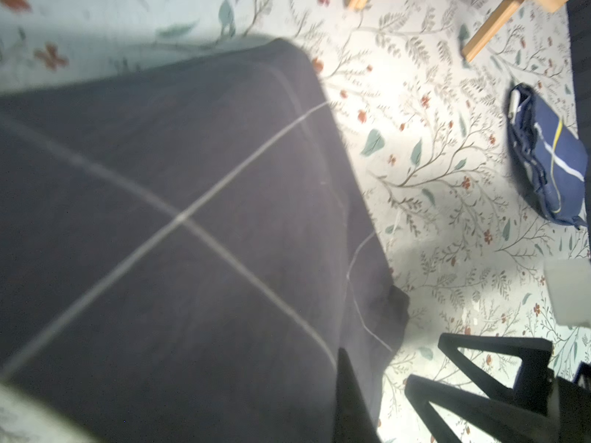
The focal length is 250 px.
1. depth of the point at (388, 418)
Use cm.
That's 21.1 cm.
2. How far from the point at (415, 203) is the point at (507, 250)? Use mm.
Roughly 187 mm.
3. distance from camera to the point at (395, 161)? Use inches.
9.1 in from the camera.
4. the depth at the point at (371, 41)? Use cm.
I'd estimate 22.8 cm.
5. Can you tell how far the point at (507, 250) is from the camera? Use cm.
31.0 cm or so.
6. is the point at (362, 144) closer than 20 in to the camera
yes
